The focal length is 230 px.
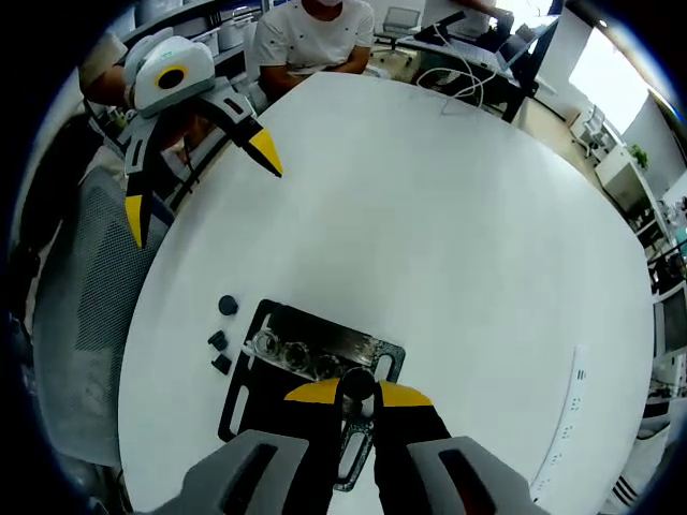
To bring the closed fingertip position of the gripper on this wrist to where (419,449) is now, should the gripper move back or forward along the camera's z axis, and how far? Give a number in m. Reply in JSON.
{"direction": "back", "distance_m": 0.074}

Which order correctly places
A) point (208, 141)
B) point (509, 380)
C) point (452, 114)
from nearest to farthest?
point (509, 380) → point (452, 114) → point (208, 141)

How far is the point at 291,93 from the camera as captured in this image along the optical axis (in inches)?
13.17

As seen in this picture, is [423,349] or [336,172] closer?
[423,349]

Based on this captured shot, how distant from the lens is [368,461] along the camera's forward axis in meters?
0.148

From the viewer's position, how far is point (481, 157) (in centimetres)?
27.8

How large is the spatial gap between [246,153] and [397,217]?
23.0cm

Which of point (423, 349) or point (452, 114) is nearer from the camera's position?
point (423, 349)

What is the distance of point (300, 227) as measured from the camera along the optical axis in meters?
0.224

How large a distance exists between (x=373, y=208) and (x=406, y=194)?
0.045 m

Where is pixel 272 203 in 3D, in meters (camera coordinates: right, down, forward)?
(-0.091, -0.076, 0.235)

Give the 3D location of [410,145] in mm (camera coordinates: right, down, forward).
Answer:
(80, -175, 275)

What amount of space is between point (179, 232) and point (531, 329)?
0.432m

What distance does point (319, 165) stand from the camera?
0.255 metres

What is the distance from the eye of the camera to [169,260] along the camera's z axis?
0.686ft

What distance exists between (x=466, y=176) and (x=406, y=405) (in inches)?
11.23

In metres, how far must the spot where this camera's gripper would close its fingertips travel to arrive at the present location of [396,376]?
0.061

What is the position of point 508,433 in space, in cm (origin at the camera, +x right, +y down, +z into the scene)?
(16.1, 16.9, 14.7)

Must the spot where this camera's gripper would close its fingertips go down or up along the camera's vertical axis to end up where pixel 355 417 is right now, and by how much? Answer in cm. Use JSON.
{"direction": "down", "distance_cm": 5.6}

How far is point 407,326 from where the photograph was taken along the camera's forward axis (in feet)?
0.627

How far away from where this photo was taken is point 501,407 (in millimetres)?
161

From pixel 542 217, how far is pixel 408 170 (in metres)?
0.218

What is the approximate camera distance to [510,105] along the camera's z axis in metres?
0.387

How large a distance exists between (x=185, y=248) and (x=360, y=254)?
0.206 metres

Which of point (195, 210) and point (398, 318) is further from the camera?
point (195, 210)

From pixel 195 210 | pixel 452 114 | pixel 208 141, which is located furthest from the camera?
pixel 208 141

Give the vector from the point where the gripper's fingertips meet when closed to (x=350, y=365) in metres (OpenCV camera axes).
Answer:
(-0.006, 0.000, 0.015)
